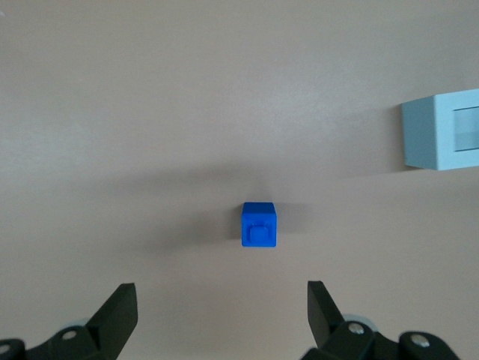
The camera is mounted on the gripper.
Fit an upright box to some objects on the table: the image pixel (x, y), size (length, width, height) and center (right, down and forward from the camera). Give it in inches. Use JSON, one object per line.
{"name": "blue cube", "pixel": [259, 220], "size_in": [1.9, 1.7, 2.9], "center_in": [1.1, 2.3, 15.8]}

